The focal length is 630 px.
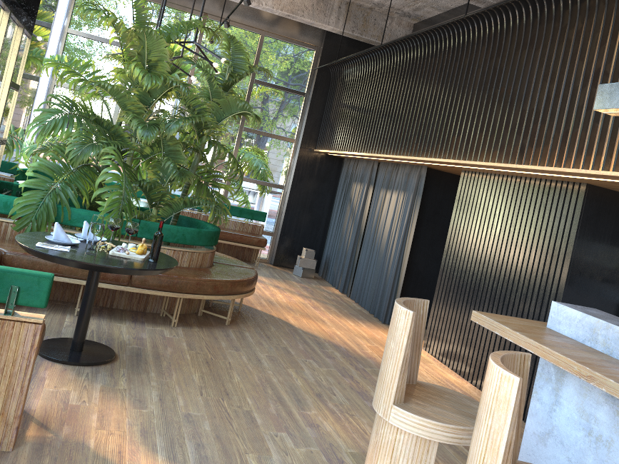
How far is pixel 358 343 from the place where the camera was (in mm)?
6730

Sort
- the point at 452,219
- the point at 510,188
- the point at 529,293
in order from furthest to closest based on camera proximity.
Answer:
the point at 452,219
the point at 510,188
the point at 529,293

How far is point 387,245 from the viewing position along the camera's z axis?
8.36 metres

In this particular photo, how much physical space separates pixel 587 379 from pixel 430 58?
199 inches

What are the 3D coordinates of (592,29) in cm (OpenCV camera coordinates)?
(214, -152, 455)

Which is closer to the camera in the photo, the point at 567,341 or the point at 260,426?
the point at 567,341

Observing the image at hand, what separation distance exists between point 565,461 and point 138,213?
176 inches

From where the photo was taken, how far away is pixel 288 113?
10687 millimetres

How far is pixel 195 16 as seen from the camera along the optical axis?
1004 cm

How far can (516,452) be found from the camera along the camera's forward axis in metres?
2.37

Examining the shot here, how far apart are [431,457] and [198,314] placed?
4.13 meters

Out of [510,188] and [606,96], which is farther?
[510,188]

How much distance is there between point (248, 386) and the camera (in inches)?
188

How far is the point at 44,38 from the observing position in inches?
251

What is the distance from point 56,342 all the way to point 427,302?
294 centimetres

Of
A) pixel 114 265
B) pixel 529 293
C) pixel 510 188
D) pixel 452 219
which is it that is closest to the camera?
pixel 114 265

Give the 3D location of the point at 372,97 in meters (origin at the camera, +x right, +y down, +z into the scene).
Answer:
(0.86, -1.85, 8.57)

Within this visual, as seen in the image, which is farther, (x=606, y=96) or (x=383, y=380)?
(x=606, y=96)

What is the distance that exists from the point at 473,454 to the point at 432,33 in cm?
563

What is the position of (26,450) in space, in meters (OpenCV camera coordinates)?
(-1.35, 1.04, 3.27)

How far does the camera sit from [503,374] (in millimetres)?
2048

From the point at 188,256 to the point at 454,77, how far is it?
3266 millimetres

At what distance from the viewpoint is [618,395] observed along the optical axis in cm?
252
